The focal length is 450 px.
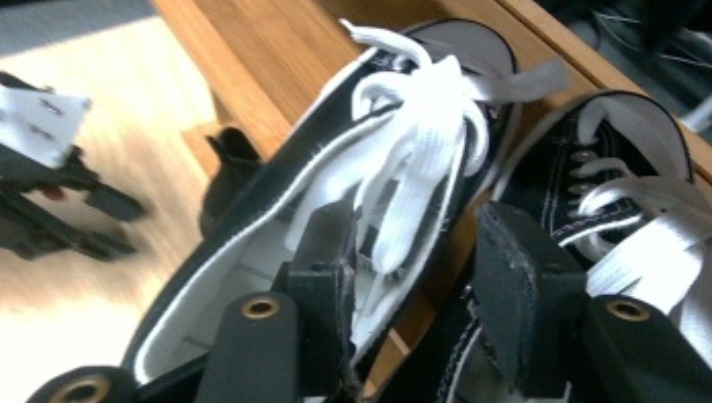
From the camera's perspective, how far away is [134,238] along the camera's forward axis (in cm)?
38.9

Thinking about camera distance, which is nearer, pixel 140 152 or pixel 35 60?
pixel 140 152

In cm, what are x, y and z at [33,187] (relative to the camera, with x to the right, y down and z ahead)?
(-21.8, -0.9, 30.8)

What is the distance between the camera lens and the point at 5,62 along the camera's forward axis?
47.5 cm

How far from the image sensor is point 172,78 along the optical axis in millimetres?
491

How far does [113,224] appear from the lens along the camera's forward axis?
1.290 ft

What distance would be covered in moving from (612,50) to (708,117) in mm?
351

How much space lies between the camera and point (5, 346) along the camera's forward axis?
0.332 meters

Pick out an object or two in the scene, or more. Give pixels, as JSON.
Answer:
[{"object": "white laces", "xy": [430, 105]}]

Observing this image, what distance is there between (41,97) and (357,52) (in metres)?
0.186

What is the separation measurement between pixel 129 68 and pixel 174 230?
210 millimetres

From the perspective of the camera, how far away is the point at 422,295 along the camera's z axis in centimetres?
18.7

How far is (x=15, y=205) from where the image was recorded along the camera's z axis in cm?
29.6

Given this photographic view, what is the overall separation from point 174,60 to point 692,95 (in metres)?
1.499

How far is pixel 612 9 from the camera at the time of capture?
1462 millimetres

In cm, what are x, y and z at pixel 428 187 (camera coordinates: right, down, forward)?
(2.4, -0.5, 14.8)

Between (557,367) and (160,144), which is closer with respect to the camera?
(557,367)

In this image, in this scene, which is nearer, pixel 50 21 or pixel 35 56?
pixel 35 56
